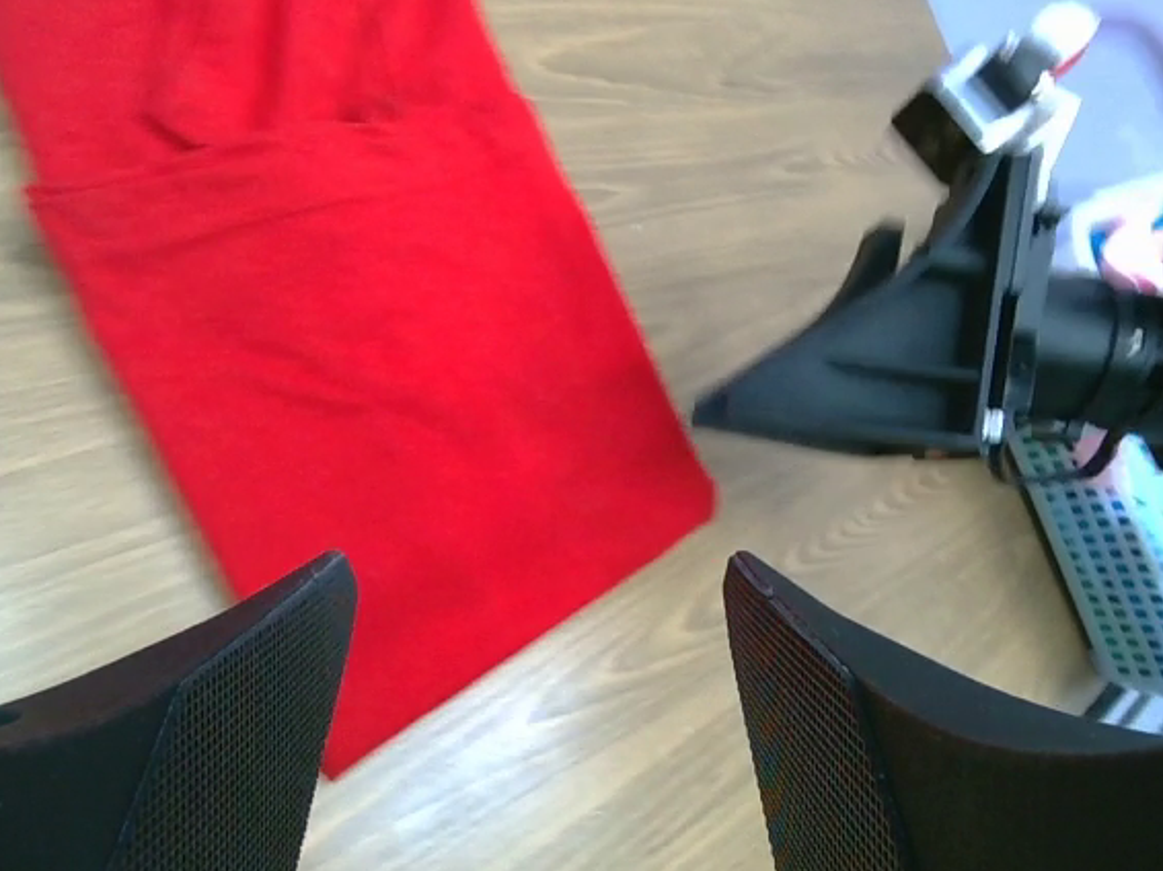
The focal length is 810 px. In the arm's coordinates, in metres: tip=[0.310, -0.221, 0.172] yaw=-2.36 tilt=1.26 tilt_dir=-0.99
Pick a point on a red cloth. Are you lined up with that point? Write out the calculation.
Red cloth: pixel (319, 233)
Spot straight below the gripper: (304, 649)
Offset right in the picture ≈ -0.015 m
Offset up in the picture ≈ 0.153 m
Picture right, in the arm's axes = (cos(yaw), sin(yaw)) = (cos(-2.36), sin(-2.36)) = (-0.710, -0.704)
Picture up, in the arm's axes = (-sin(yaw), cos(yaw)) = (0.704, -0.710)
Move = offset right * picture right + offset up * picture up = -0.015 * (-0.710, -0.704) + 0.153 * (0.704, -0.710) = (0.118, -0.098) m
Target = tip + move = (0.310, -0.221) + (0.118, -0.098) = (0.428, -0.319) m
Length of the move = sqrt(0.118^2 + (-0.098)^2) = 0.153 m
Lined up (within 0.02 m)? 0.153 >= 0.02, so no
